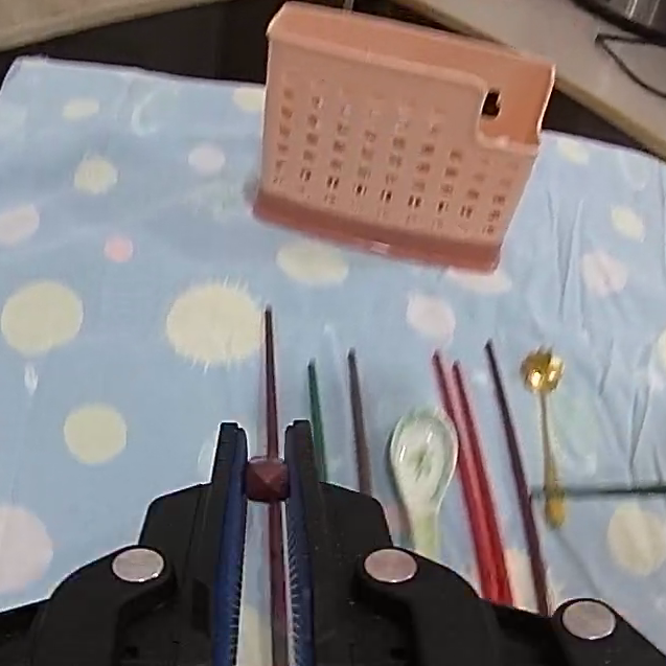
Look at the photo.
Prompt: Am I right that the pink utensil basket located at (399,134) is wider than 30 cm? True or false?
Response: false

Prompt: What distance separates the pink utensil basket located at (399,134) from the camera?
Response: 39.2 cm

